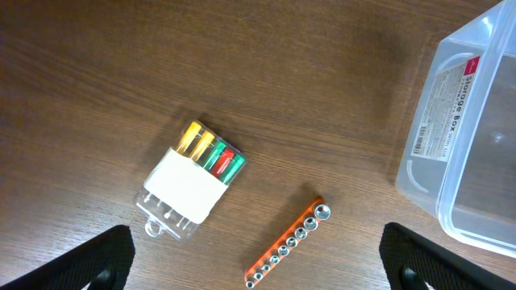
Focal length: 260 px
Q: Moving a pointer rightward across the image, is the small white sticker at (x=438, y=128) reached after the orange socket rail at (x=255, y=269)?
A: Yes.
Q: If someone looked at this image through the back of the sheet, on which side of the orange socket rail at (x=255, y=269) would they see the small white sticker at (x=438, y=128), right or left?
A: Left.
